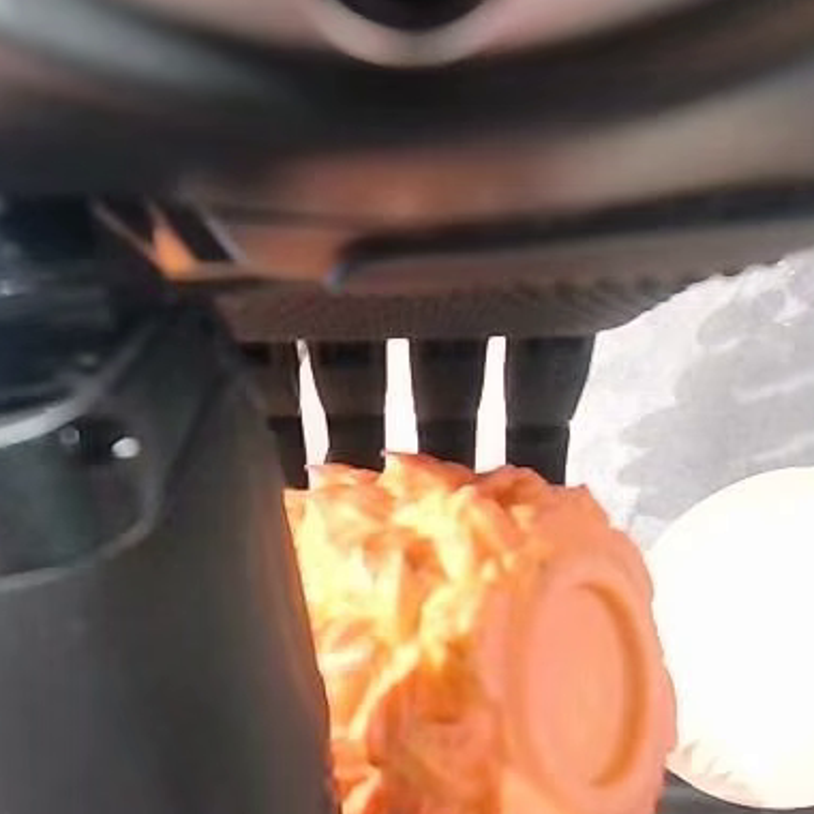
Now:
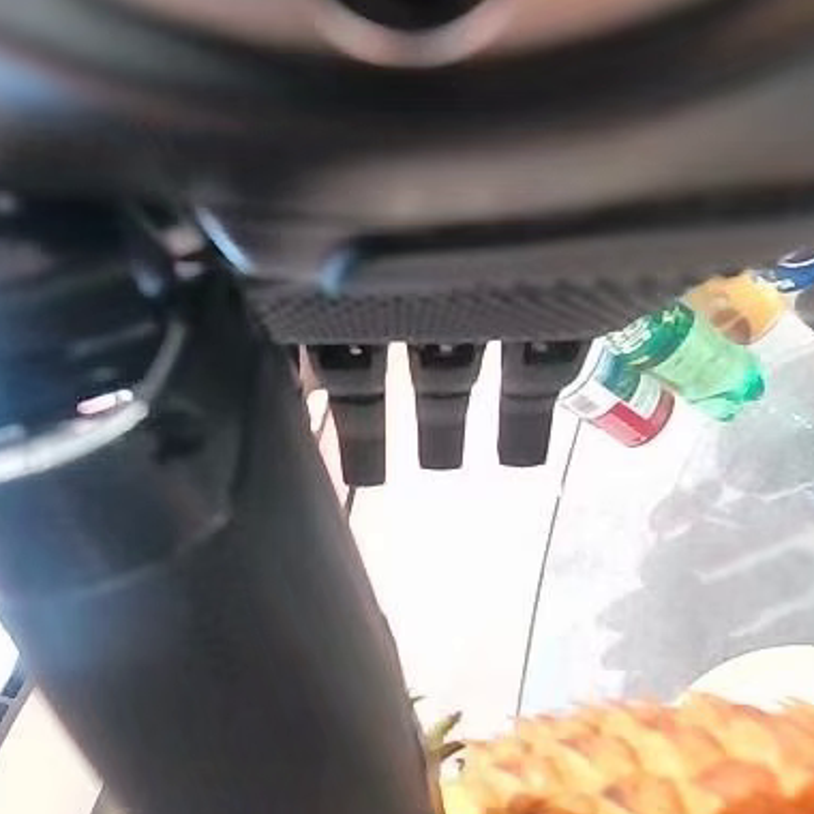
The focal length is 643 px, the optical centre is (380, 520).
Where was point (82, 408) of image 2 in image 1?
moved
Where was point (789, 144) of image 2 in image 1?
on the gripper
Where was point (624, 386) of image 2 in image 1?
hidden
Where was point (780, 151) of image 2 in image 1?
on the gripper
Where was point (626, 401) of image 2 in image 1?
hidden
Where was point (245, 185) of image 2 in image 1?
on the gripper
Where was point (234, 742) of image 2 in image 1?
moved
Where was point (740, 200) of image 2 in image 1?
on the gripper
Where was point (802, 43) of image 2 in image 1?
on the gripper
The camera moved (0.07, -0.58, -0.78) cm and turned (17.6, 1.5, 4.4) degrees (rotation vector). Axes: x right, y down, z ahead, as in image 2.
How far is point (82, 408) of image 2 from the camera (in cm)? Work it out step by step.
Match in image 1: it moved, so can't triangulate
Estimated depth ≈ 5.6 cm
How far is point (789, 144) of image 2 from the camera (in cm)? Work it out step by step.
Match in image 1: it moves with the camera, so can't triangulate
Estimated depth ≈ 4.5 cm
